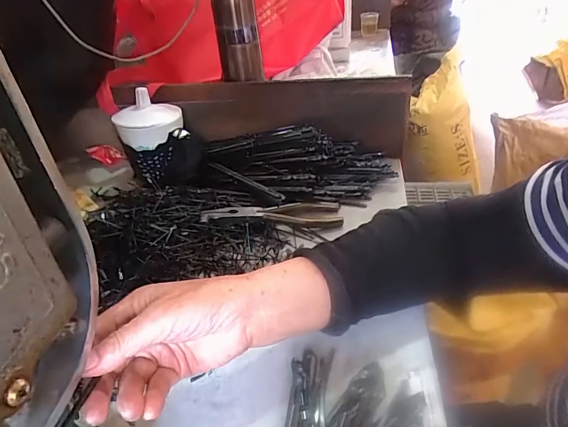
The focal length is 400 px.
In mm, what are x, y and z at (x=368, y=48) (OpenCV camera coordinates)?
(267, -519, 1265)

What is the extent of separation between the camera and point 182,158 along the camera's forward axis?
1.799ft

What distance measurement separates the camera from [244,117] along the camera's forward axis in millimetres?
605

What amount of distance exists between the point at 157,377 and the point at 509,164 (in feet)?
3.633

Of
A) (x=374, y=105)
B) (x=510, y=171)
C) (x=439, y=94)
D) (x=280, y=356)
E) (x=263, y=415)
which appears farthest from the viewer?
(x=439, y=94)

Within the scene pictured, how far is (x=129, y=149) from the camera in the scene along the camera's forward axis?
1.787 ft

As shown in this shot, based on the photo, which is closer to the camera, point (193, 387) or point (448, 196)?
point (193, 387)

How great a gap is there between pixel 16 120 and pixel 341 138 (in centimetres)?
46.1

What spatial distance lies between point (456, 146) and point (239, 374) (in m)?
1.495

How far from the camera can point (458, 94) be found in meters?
1.490

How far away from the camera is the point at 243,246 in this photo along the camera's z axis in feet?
1.443

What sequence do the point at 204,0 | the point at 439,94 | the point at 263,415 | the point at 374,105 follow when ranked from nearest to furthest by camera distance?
the point at 263,415
the point at 374,105
the point at 204,0
the point at 439,94

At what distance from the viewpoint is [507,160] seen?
109.6cm

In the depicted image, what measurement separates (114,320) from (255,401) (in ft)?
0.386

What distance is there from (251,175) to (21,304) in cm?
39.6

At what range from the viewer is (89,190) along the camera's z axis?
1.904 feet

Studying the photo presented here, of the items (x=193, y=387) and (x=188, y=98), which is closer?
(x=193, y=387)

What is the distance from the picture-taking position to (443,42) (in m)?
1.988

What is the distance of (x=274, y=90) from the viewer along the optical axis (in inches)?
22.84

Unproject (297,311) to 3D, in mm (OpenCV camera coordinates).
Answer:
(10, 72, 293)

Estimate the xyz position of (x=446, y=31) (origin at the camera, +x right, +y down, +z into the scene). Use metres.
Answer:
(0.812, -0.907, 2.001)

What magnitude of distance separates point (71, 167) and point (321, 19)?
1.671 ft

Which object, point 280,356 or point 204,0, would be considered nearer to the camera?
point 280,356
